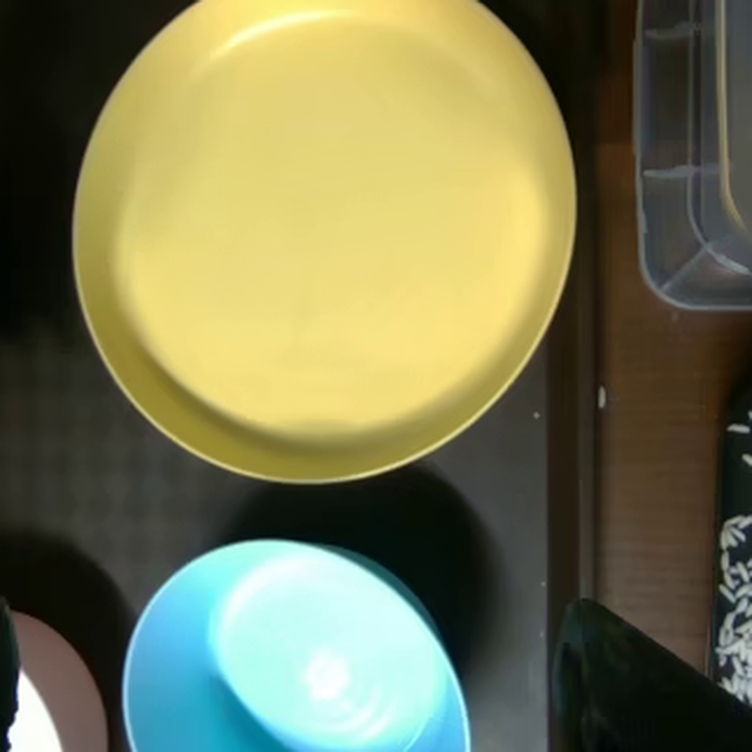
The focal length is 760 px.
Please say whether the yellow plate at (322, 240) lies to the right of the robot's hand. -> Yes.
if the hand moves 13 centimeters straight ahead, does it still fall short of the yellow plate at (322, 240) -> Yes.
